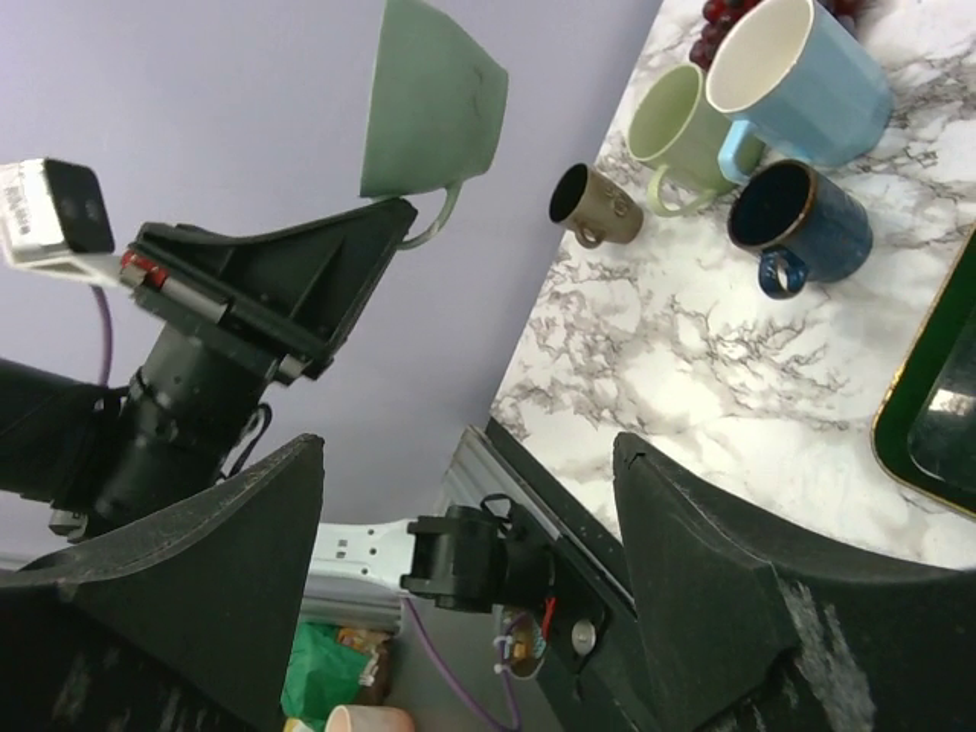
If the light green mug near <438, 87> were picked up and set down at the dark green tray near <947, 319>, which way would it have moved across the image: left or right?
Answer: Right.
Toward the light green mug in the image: is the dark green tray near <947, 319> moved up or down?
Answer: Up.
Is advancing the gripper 0.09 metres too little to take its fingertips up to the dark green tray near <947, 319>? Write 1 for yes and 0 for no.
Answer: 1
